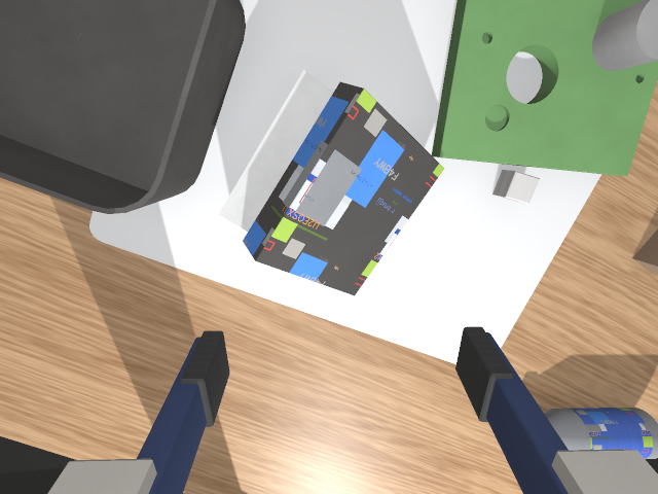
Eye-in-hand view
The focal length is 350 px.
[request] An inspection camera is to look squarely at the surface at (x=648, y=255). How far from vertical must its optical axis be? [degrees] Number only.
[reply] 90
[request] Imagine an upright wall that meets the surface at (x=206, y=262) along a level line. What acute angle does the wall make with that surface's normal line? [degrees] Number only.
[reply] 0
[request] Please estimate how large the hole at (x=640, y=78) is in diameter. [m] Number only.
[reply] 0.008
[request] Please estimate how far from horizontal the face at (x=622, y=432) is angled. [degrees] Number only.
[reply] 44
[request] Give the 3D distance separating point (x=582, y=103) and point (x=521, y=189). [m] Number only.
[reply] 0.091
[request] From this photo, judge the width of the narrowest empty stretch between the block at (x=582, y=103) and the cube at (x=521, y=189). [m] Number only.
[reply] 0.006
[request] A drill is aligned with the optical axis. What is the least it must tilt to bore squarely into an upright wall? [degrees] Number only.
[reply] 74
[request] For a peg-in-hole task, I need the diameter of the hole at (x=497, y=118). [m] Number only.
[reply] 0.023
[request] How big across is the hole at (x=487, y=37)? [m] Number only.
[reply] 0.009
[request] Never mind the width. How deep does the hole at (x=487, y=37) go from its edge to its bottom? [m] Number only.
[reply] 0.006
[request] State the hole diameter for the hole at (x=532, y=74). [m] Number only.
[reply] 0.048
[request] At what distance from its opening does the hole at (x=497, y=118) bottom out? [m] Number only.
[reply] 0.005
